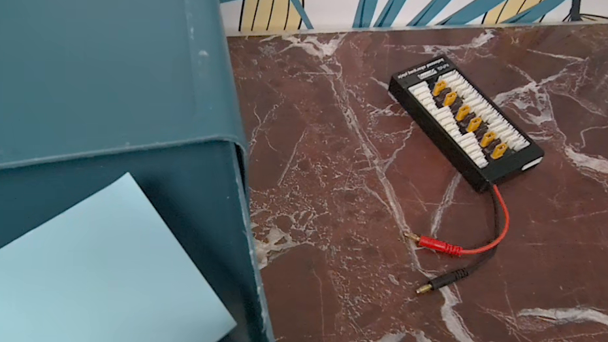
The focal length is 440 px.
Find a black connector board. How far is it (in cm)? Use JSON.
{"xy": [486, 145], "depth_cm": 40.5}
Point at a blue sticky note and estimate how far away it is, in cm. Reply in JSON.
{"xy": [89, 308], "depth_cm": 16.7}
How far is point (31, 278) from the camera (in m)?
0.174
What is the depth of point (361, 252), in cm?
36.9
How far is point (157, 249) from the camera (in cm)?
17.7
